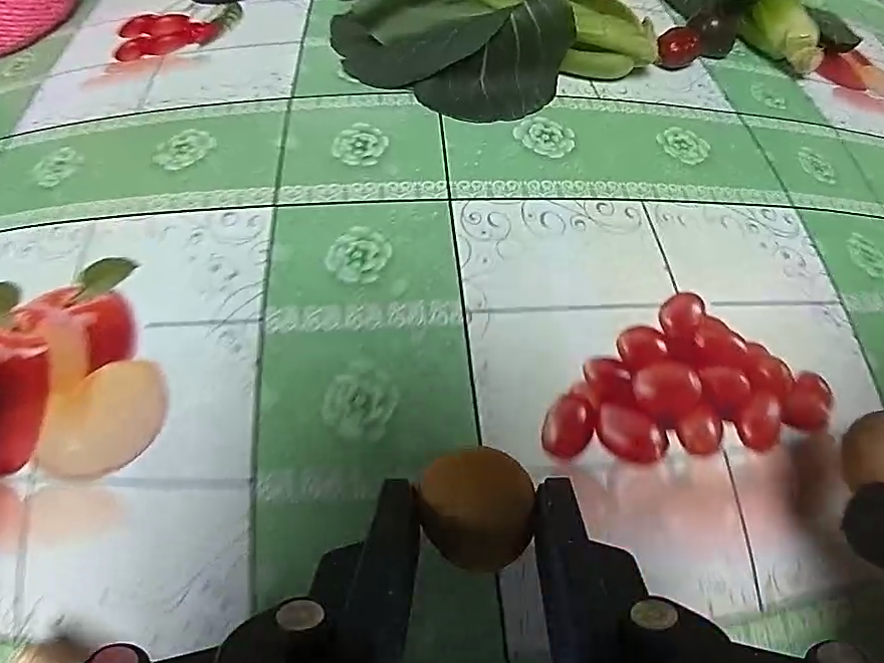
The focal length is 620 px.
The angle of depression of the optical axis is 57 degrees.
